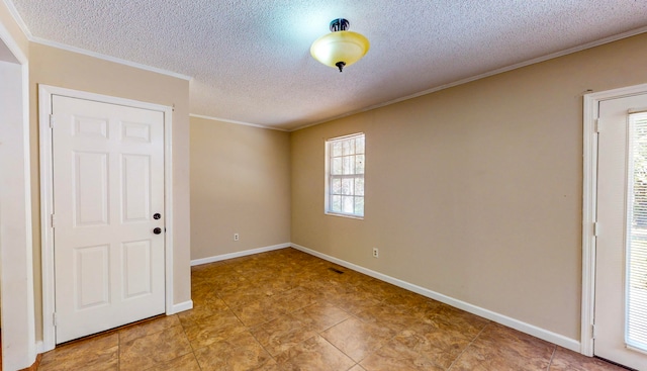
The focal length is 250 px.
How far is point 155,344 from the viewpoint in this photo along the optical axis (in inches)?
83.6

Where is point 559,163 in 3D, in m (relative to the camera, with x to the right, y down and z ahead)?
(2.00, -0.19, 2.14)

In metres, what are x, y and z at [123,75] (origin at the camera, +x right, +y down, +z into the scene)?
(-1.84, -1.01, 2.33)

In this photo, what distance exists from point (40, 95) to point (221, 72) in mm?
1389

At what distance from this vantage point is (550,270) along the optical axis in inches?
86.2

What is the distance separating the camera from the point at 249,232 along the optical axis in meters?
4.74

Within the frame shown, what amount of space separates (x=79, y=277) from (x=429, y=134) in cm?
374

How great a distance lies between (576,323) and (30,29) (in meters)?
4.77

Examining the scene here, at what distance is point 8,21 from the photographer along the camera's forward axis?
62.7 inches

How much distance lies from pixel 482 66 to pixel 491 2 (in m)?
0.95

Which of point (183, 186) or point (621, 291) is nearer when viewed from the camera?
point (621, 291)

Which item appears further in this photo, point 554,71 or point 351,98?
point 351,98

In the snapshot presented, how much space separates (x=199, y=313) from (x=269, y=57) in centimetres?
261

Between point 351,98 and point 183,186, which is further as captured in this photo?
point 351,98

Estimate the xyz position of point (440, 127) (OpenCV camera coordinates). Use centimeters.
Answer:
(135, -67, 292)

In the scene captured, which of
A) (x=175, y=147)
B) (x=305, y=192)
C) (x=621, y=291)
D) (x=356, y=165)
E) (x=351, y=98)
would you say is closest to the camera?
(x=621, y=291)

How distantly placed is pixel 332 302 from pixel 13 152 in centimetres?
298

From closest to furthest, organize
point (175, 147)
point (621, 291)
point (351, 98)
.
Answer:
point (621, 291), point (175, 147), point (351, 98)

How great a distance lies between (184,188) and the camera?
2664 millimetres

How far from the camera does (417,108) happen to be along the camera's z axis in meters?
3.14

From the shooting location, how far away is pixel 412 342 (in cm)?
216

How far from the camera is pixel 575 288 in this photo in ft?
6.79

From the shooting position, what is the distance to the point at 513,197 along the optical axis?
2400mm
